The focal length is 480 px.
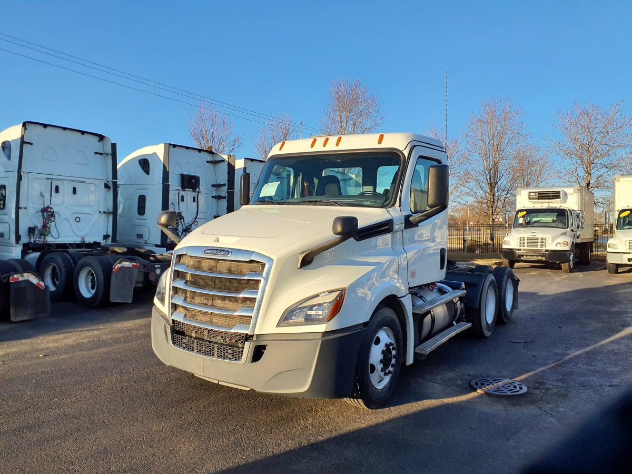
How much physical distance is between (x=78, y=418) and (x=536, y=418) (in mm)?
4050

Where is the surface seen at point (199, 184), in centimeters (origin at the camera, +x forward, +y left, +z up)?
(1186, 290, 132)

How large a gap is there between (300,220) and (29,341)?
472cm

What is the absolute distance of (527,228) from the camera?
17531 mm

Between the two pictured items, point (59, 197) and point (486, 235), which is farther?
point (486, 235)

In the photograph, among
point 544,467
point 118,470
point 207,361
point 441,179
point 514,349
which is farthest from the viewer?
point 514,349

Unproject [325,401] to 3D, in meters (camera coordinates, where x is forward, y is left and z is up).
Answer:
(4.66, -0.09, -1.61)

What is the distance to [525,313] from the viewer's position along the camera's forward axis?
9.36 metres

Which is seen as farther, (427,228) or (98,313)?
(98,313)

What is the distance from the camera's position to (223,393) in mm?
4750

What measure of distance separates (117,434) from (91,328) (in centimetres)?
420

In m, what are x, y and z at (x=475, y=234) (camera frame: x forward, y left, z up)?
(25.05, -8.38, 0.12)

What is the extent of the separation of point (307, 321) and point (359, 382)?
30.8 inches

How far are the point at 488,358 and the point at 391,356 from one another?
237cm

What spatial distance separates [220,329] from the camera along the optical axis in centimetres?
398

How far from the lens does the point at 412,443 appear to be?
378cm

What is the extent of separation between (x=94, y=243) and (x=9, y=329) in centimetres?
375

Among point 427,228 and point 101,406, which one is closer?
point 101,406

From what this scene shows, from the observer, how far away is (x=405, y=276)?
16.1 ft

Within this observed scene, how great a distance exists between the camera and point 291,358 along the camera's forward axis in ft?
12.2

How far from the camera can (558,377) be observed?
5.44 m

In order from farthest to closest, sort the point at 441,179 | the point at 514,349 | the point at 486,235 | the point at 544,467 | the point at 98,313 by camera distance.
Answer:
1. the point at 486,235
2. the point at 98,313
3. the point at 514,349
4. the point at 441,179
5. the point at 544,467

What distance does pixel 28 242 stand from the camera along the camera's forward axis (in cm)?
965
